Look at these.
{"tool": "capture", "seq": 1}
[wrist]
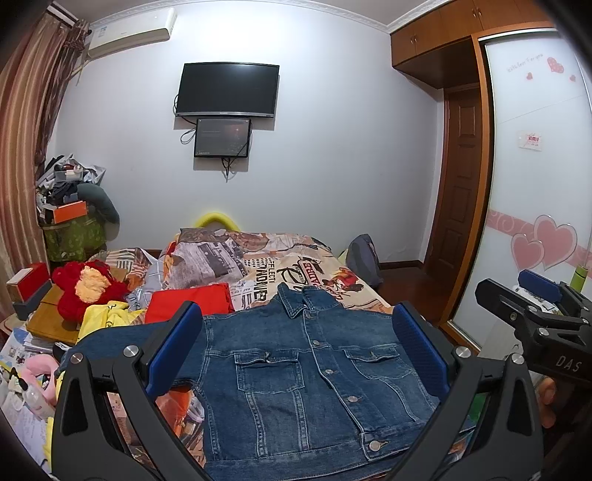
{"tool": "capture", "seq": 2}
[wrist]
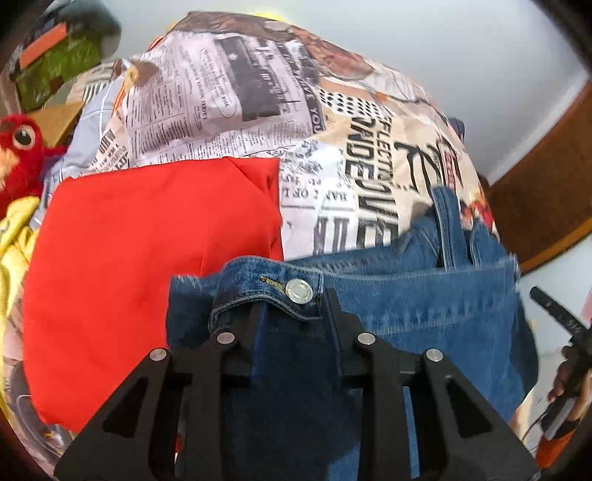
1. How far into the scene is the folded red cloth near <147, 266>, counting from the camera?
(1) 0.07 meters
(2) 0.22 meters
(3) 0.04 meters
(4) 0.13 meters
4
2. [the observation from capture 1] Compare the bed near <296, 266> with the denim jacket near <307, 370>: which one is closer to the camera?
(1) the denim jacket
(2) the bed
1
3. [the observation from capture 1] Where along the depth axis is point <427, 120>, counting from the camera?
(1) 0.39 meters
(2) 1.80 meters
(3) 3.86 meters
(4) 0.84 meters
2
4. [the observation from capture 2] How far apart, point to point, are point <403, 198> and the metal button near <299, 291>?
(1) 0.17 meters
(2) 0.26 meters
1
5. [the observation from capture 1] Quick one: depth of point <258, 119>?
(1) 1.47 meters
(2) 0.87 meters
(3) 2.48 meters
1
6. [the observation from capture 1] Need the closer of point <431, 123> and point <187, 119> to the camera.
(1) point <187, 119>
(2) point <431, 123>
1
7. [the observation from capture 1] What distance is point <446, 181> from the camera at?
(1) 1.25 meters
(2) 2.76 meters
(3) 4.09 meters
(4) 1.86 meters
4
